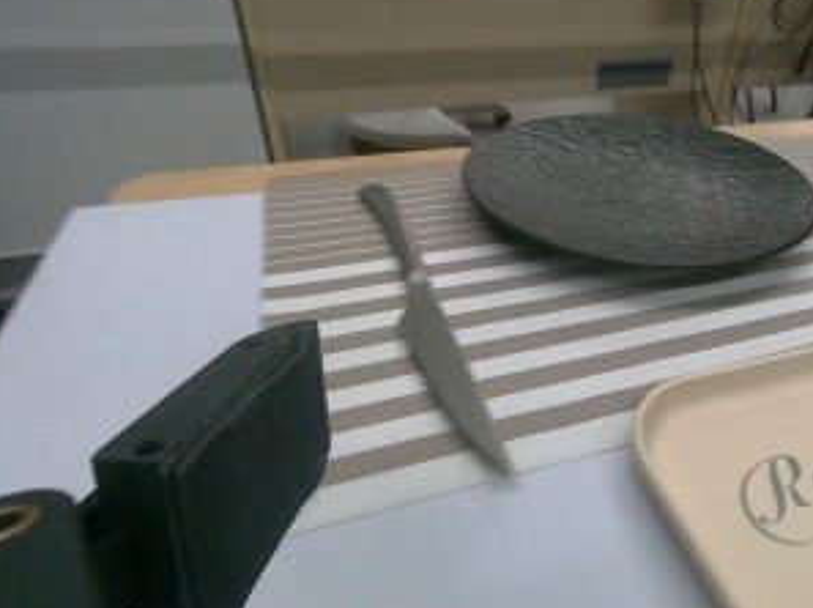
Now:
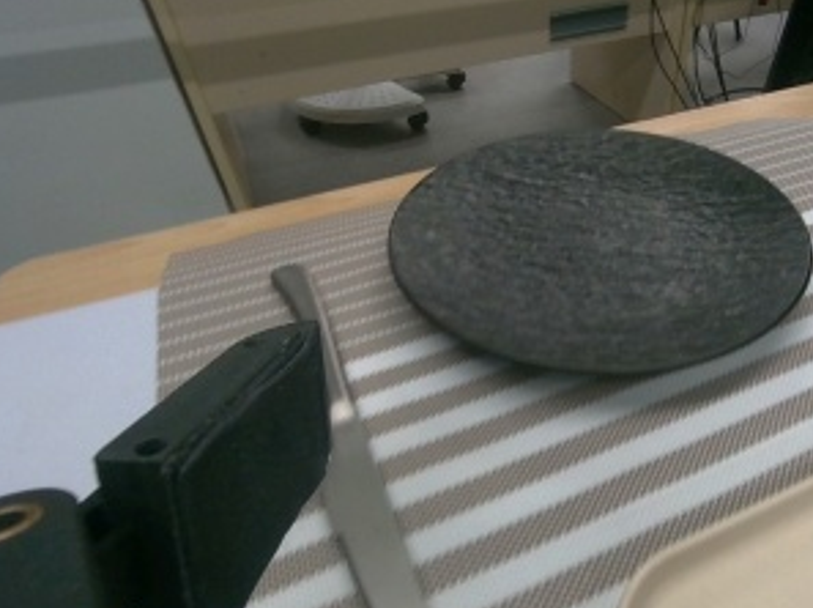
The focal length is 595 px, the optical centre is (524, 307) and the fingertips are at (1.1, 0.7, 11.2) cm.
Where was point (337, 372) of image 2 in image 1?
[414, 257]
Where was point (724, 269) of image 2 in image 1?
[742, 218]
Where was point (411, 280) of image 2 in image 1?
[482, 196]
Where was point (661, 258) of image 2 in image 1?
[689, 208]
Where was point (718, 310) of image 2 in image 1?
[736, 242]
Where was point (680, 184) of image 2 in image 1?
[711, 162]
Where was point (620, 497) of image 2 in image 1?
[643, 357]
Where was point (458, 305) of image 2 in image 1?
[519, 215]
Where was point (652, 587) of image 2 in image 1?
[666, 404]
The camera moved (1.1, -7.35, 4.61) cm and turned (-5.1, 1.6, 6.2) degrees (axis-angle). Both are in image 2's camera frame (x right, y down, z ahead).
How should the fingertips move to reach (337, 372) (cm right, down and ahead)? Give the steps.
Same point in image 1: (414, 257)
Lens distortion: small
Corrected for the turn = (414, 257) rotated by (5.1, -1.6, -6.2) degrees = (388, 216)
Parallax in y = 216 - 372 = -156 px
Pixels from centre = 216 - 307 = -91 px
Depth = (focal length · move down - pixels from centre · move ahead) / parallax = (595 · (-7.35) - (-91) · 4.61) / (-156) = (-4373.25 - (-419.51)) / (-156) = -3953.74 / (-156) = 25.3 cm
Right of the camera = (x - centre x) · depth / focal length = (337 - 524) · 25.3 / 595 = -8.0 cm
Down from the camera = (y - centre y) · depth / focal length = (372 - 307) · 25.3 / 595 = 2.8 cm
Offset = (right, down, depth) - fingertips = (-8.0, 2.8, 25.3) - (1.1, 0.7, 11.2) = (-9.1, 2.1, 14.1) cm
Between the fingers? no
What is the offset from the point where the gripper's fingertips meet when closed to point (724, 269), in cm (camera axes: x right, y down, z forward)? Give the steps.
Same point in image 1: (742, 218)
Lens distortion: small
Corrected for the turn = (742, 218) rotated by (5.1, -1.6, -6.2) degrees = (714, 142)
Parallax in y = 142 - 269 = -127 px
Pixels from centre = 142 - 307 = -165 px
Depth = (focal length · move down - pixels from centre · move ahead) / parallax = (595 · (-7.35) - (-165) · 4.61) / (-127) = (-4373.25 - (-760.65)) / (-127) = -3612.6 / (-127) = 28.4 cm
Right of the camera = (x - centre x) · depth / focal length = (724 - 524) · 28.4 / 595 = 9.5 cm
Down from the camera = (y - centre y) · depth / focal length = (269 - 307) · 28.4 / 595 = -1.8 cm
Offset = (right, down, depth) - fingertips = (9.5, -1.8, 28.4) - (1.1, 0.7, 11.2) = (8.4, -2.5, 17.2) cm
Between the fingers? no
